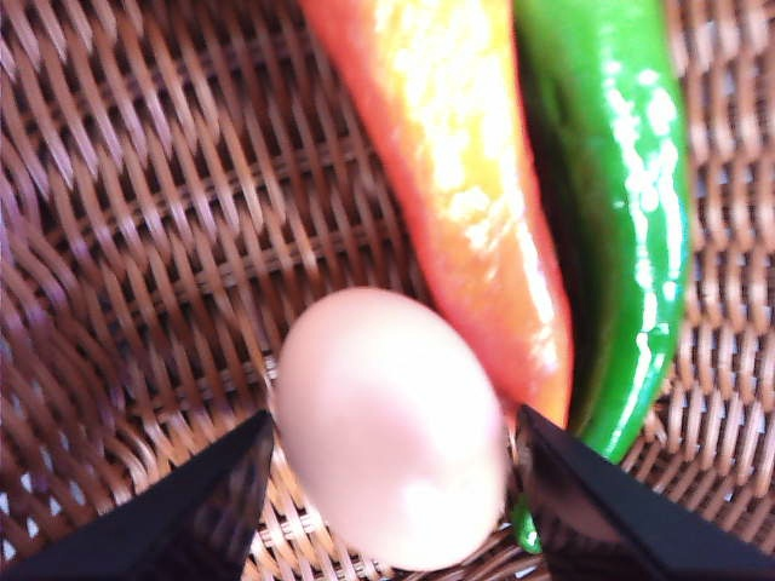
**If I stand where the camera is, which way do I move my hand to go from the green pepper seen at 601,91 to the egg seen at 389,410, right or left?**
left

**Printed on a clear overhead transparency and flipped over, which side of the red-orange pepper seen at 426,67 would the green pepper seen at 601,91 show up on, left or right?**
left

